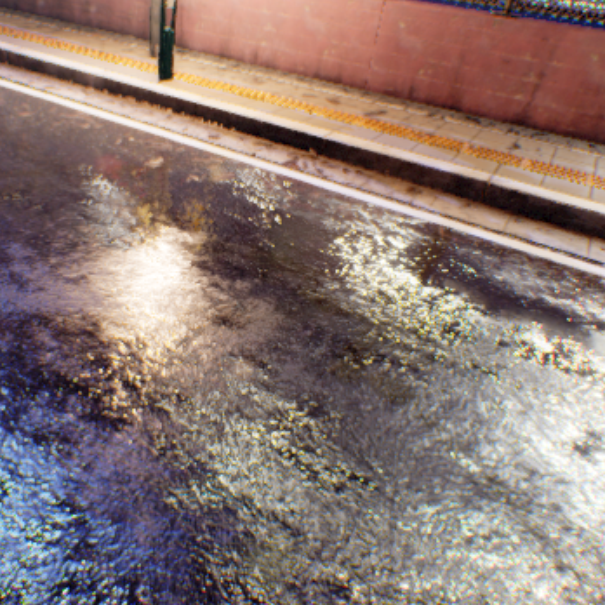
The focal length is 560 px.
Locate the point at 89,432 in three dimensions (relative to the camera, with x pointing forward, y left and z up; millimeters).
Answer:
(2017, 797, -474)

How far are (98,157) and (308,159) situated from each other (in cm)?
182

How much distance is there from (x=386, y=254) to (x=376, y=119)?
2545 millimetres

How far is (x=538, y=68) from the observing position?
18.7ft

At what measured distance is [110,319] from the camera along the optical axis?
8.46ft

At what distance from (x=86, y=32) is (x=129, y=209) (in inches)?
220

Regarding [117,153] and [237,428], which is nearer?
[237,428]

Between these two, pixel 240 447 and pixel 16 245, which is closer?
pixel 240 447

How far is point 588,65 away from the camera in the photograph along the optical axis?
5524 millimetres

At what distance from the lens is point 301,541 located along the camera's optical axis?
185cm

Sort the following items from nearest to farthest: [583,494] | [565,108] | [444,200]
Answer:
[583,494] < [444,200] < [565,108]

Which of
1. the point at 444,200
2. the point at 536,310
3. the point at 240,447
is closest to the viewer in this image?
the point at 240,447

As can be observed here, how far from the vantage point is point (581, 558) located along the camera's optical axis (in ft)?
6.68

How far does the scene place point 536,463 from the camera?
2.36m

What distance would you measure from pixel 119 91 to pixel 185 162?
6.13ft

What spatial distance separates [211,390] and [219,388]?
4 cm

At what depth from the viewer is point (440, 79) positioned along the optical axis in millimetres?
6089

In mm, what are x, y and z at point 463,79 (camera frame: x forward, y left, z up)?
(6004, -1665, 2392)

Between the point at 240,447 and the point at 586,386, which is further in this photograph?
the point at 586,386

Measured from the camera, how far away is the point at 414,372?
8.79 feet

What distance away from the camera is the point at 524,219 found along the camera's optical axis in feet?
14.6

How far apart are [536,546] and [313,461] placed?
762 mm

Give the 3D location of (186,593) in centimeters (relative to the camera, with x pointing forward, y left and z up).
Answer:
(164, 34, -83)
